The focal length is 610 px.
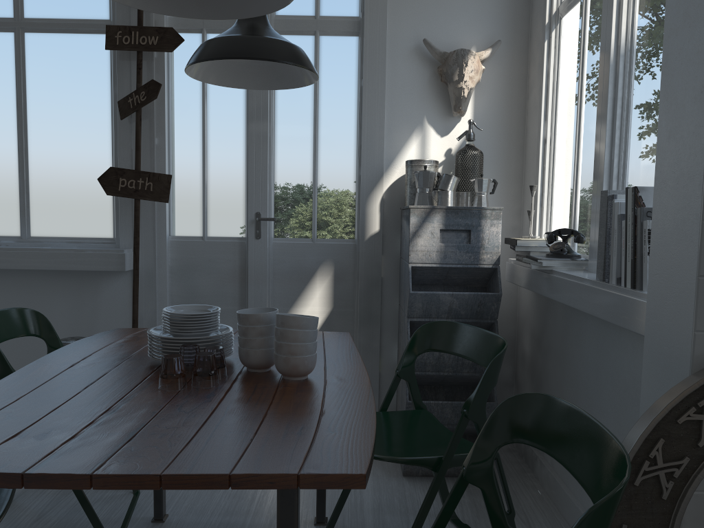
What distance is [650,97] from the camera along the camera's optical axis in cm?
240

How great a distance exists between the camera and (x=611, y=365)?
8.38ft

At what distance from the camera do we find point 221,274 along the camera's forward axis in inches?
158

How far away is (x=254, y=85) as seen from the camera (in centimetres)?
331

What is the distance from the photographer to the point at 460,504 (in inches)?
122

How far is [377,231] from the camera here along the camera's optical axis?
3936mm

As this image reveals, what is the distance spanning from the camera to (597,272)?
7.76ft

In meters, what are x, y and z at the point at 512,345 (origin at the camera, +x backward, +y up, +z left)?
(-4.02, -0.46, -1.06)

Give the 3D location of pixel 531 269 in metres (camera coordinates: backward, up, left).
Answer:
(-3.14, 0.03, -0.93)

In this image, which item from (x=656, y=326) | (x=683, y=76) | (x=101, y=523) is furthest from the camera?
(x=101, y=523)

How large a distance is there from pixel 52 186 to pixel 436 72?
2599 mm

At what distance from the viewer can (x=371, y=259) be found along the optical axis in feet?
13.0

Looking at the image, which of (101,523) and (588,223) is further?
(588,223)

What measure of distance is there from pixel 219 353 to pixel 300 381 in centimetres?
715

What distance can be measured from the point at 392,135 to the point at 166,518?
2.55m

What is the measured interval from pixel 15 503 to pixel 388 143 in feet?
9.47

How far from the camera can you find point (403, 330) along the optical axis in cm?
358

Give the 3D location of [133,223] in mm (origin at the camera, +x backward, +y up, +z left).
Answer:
(-3939, 336, 1415)

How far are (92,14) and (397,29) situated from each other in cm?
194

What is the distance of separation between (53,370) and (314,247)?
218cm

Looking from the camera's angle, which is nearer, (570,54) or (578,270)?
(578,270)

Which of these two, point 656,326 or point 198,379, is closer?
point 656,326

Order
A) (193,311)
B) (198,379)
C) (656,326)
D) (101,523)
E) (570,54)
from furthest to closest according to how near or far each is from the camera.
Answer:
(198,379) → (570,54) → (101,523) → (193,311) → (656,326)
